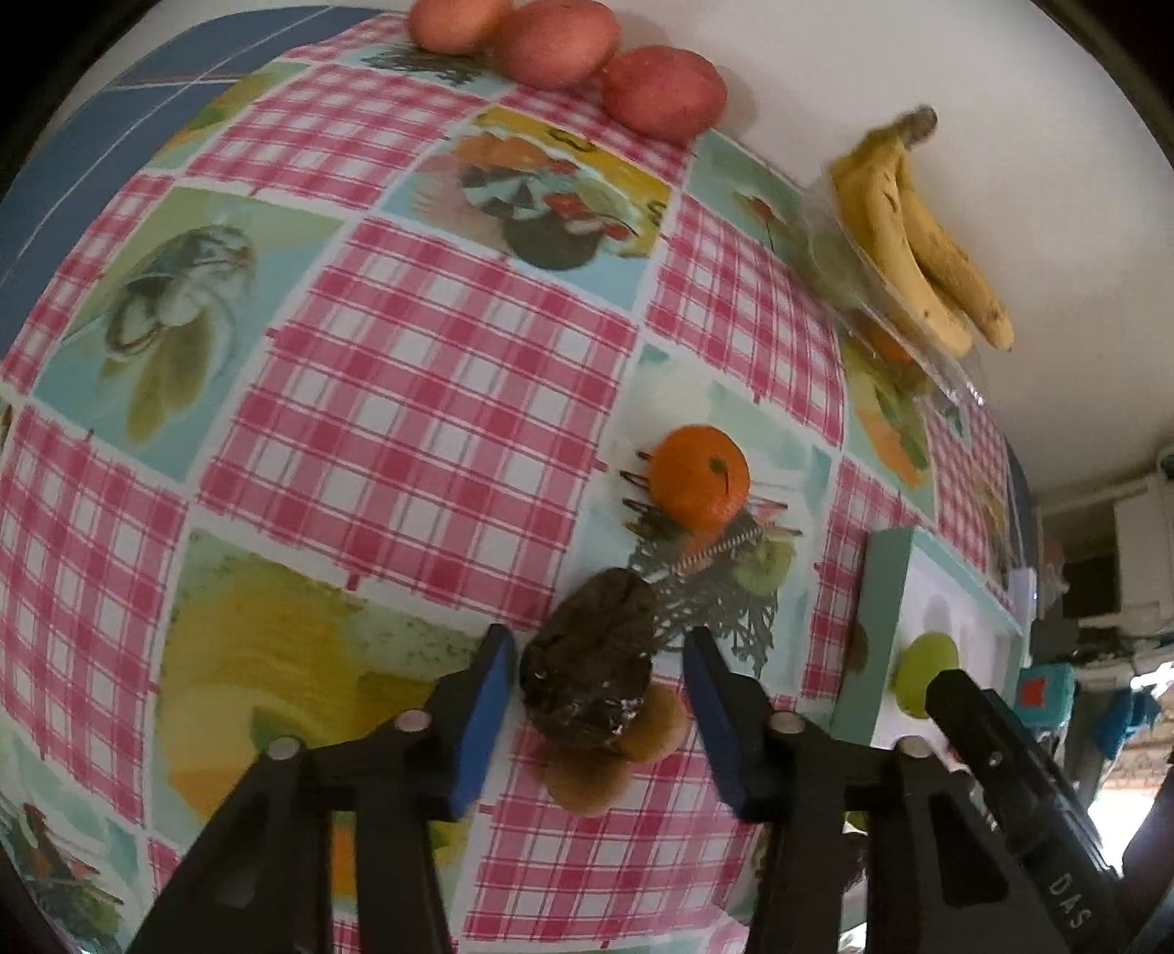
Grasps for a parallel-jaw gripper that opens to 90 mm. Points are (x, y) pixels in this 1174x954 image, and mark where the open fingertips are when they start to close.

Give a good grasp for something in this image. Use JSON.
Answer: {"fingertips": [[655, 409], [712, 559]]}

